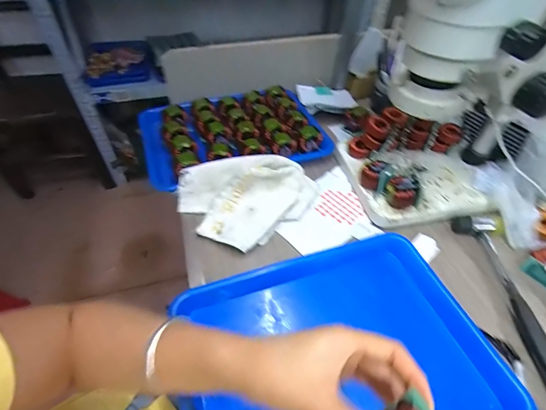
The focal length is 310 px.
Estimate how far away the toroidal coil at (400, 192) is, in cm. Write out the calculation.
Opposite edges: (384, 192), (420, 192)
Real span ≈ 5.4 cm
Apparent span = 420 - 384 = 36 px
Depth = focal length · real span / apparent span = 310 · 5.4 / 36 = 46.5 cm
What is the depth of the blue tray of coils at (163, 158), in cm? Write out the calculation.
Opposite edges: (144, 161), (318, 122)
Real span ≈ 34.5 cm
Apparent span = √((318 - 144)² + (161 - 122)²) = 178 px
Depth = focal length · real span / apparent span = 310 · 34.5 / 178 = 60.1 cm
